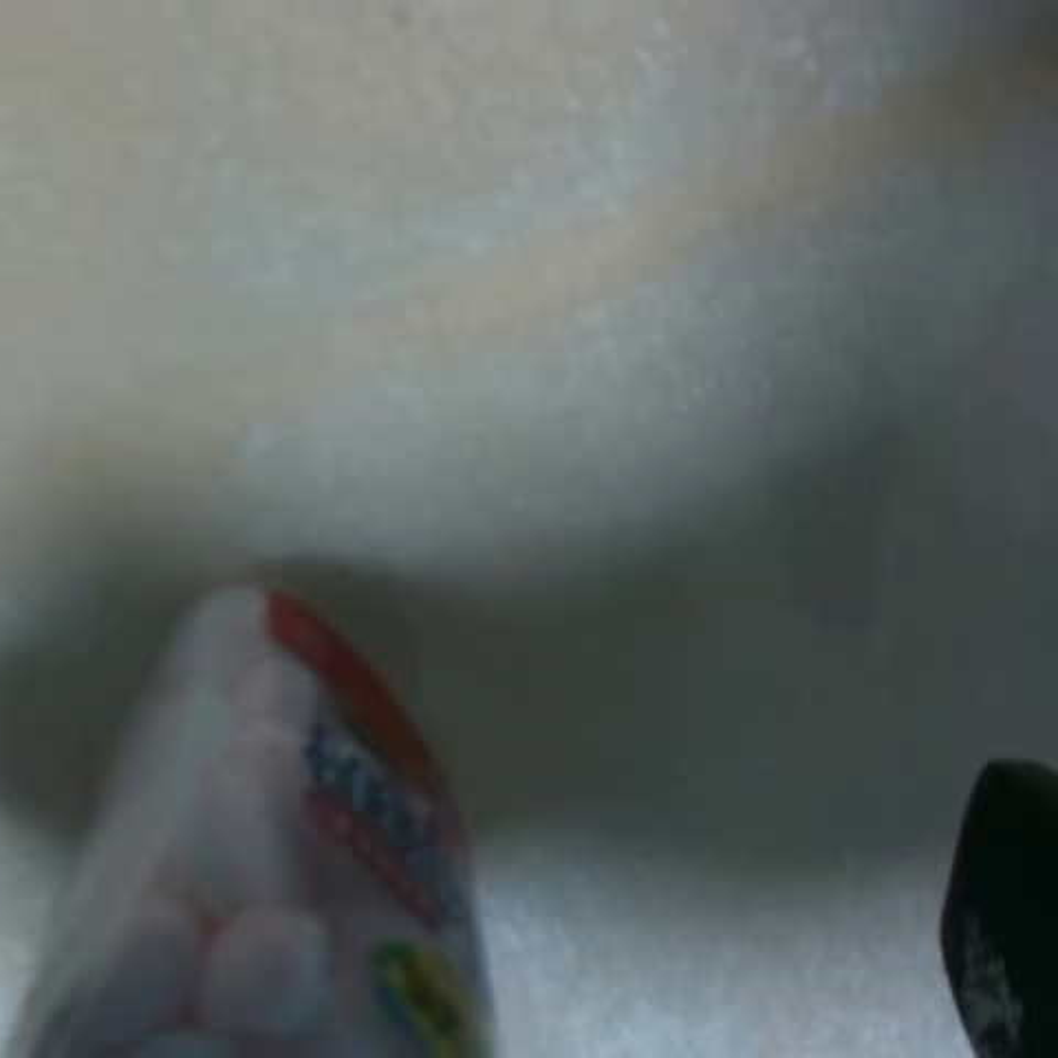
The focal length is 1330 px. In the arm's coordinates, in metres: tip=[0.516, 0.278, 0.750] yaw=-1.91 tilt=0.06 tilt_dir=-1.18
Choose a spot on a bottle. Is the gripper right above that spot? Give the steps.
Bottle: pixel (274, 882)
Spot straight below the gripper: (401, 862)
Gap right in the picture ≈ -0.012 m
Gap up in the picture ≈ 0.007 m
Picture right, in the arm's axes = (cos(yaw), sin(yaw)) = (cos(-1.91), sin(-1.91)) = (-0.333, -0.943)
Picture up, in the arm's axes = (-sin(yaw), cos(yaw)) = (0.943, -0.333)
Move = gap right * picture right + gap up * picture up = -0.012 * (-0.333, -0.943) + 0.007 * (0.943, -0.333) = (0.011, 0.009) m
Goal = tip + move = (0.516, 0.278) + (0.011, 0.009) = (0.527, 0.287) m
Distance to move = sqrt(0.011^2 + 0.009^2) = 0.014 m
Lined up (within 0.02 m)? 0.014 < 0.02, so yes
